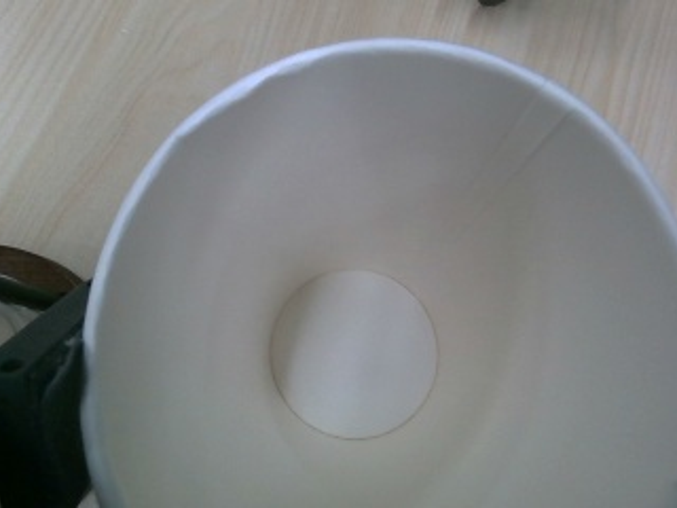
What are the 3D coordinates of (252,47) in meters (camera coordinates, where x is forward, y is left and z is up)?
(0.200, 0.038, 0.091)

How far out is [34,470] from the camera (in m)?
0.058

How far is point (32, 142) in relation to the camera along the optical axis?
18.0 cm

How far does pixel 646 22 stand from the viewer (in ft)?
0.724

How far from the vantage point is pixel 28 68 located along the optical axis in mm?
188

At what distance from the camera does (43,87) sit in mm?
187

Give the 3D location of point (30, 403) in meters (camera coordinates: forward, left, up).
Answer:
(0.055, 0.039, -0.019)

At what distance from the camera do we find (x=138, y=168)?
18.1cm

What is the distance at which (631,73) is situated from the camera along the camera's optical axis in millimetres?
212

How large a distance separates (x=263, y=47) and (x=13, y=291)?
14.0 cm

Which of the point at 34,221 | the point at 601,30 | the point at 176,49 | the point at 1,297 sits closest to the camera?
the point at 1,297

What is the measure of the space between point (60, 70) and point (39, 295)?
0.110 m

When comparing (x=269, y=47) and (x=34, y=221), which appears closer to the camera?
(x=34, y=221)

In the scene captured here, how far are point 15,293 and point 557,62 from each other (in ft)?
0.756

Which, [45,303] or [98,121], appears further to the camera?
[98,121]

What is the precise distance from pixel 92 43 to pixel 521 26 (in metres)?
0.194

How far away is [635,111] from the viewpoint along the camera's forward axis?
0.678 feet

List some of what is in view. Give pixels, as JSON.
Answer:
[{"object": "held cup", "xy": [394, 297]}]
